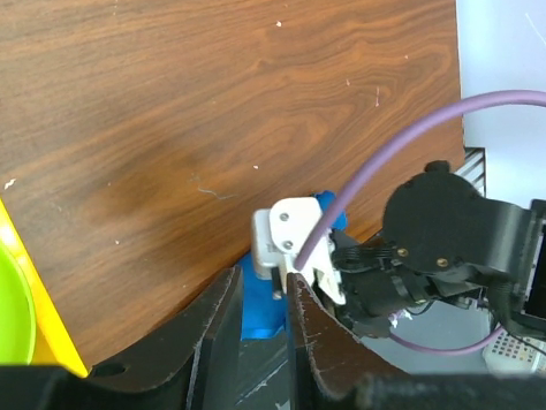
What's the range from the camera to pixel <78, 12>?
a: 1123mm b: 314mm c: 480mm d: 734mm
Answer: b
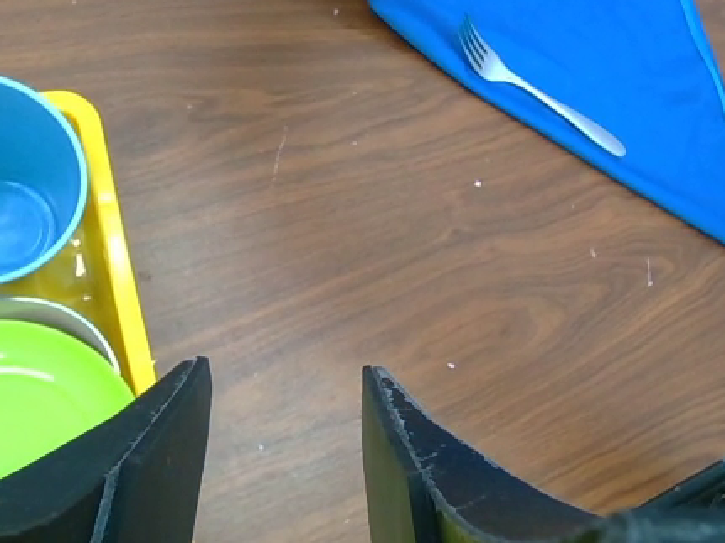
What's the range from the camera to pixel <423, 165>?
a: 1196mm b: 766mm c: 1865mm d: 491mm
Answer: d
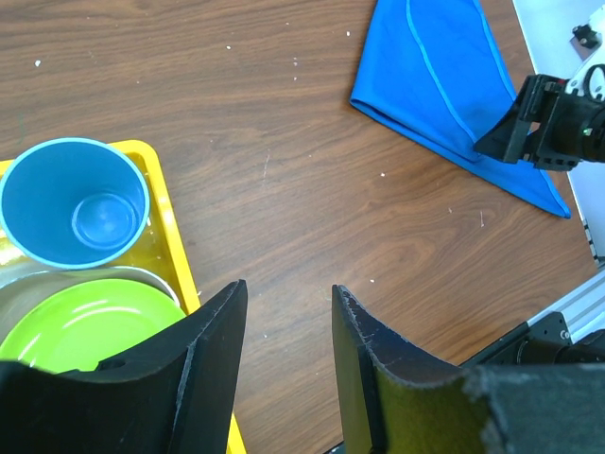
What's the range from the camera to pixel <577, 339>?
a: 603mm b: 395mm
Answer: a
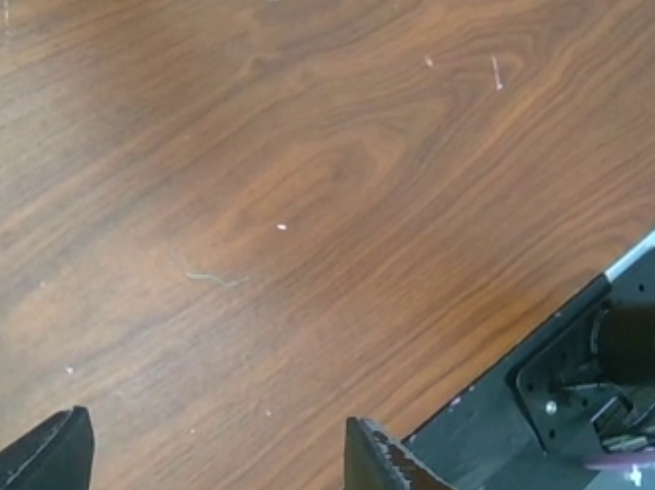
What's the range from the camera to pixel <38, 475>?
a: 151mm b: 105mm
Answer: b
